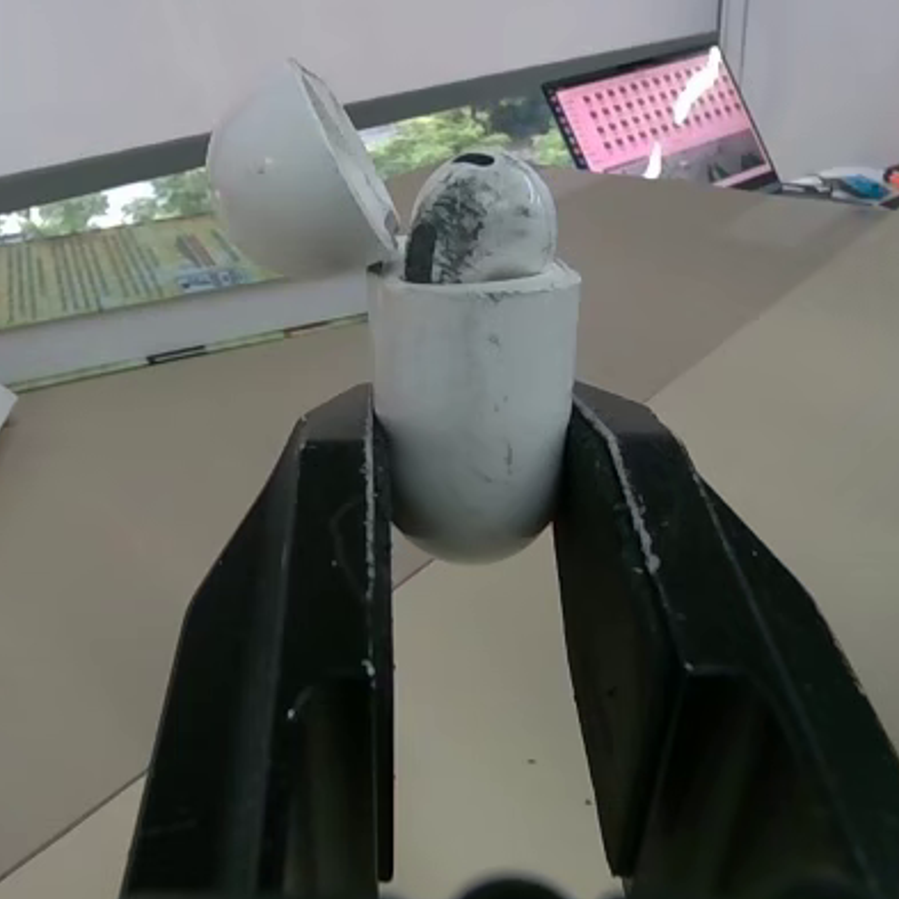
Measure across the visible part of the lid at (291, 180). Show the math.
Real span ≈ 1.9 cm
Endpoints: (249, 95), (337, 271)
Apparent span = √((337 - 249)² + (271 - 95)²) = 197 px
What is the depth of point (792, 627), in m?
0.061
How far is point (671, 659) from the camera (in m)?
0.059
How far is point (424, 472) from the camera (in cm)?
8.0
